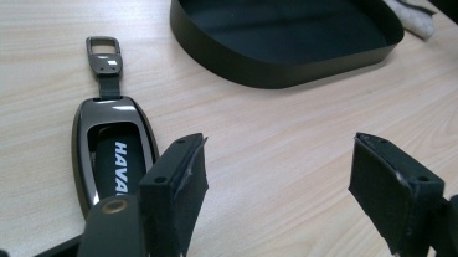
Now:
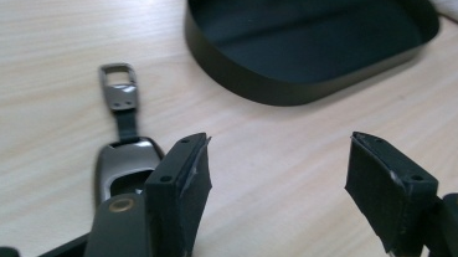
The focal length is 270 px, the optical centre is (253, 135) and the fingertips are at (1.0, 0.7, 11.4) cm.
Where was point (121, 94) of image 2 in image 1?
[106, 64]
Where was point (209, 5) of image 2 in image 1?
out of view
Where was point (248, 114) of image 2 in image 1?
[226, 92]
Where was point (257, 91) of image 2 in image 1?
[238, 72]
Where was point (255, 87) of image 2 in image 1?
[236, 68]
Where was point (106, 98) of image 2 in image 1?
[90, 65]
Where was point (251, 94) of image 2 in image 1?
[230, 75]
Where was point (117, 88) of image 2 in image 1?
[102, 59]
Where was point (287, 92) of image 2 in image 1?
[265, 75]
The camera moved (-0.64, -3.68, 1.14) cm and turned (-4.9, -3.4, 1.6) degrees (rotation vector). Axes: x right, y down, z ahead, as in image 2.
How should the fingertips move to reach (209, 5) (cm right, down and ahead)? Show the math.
In image 1: out of view, so can't triangulate
Depth by eye ~ 24.6 cm
Right of the camera = (x - centre x) * depth / focal length = (209 - 253) * 24.6 / 270 = -4.0 cm
Down from the camera = (y - centre y) * depth / focal length = (5 - 135) * 24.6 / 270 = -11.8 cm
From the fingertips = (right, down, depth) - fingertips = (-4.0, -11.8, 24.6) - (1.0, 0.7, 11.4) = (-5.0, -12.5, 13.2) cm
Between the fingers? no
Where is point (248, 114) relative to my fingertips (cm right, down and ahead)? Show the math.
In image 1: (226, 92)
Lens distortion: small
Corrected for the turn = (226, 92) rotated by (4.9, 3.4, -1.6) degrees = (240, 69)
Disparity in y = 69 - 114 = -45 px
Pixels from centre = 69 - 135 = -66 px
Depth = (focal length * move down - pixels from centre * move ahead) / disparity = (270 * (-3.68) - (-66) * 1.14) / (-45) = (-993.6 - (-75.24)) / (-45) = -918.36 / (-45) = 20.4 cm
Right of the camera = (x - centre x) * depth / focal length = (248 - 253) * 20.4 / 270 = -0.4 cm
Down from the camera = (y - centre y) * depth / focal length = (114 - 135) * 20.4 / 270 = -1.6 cm
From the fingertips = (right, down, depth) - fingertips = (-0.4, -1.6, 20.4) - (1.0, 0.7, 11.4) = (-1.4, -2.3, 9.0) cm
Between the fingers? no
